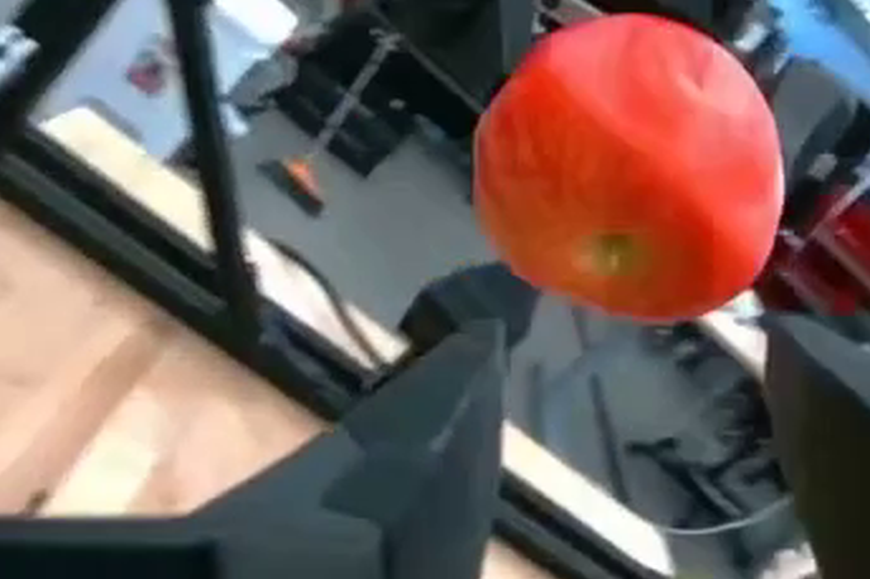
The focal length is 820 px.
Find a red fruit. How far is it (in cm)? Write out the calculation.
Position in the image: (628, 150)
Edge pixels: (483, 116), (780, 211)
Span in the image = √((780 - 483)² + (211 - 116)²) = 312 px
Real span ≈ 6.9 cm
Depth = focal length × real span / span in the image = 820 × 6.9 / 312 = 18.1 cm
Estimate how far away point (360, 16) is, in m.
3.477
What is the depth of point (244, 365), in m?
0.603
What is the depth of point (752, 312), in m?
2.904
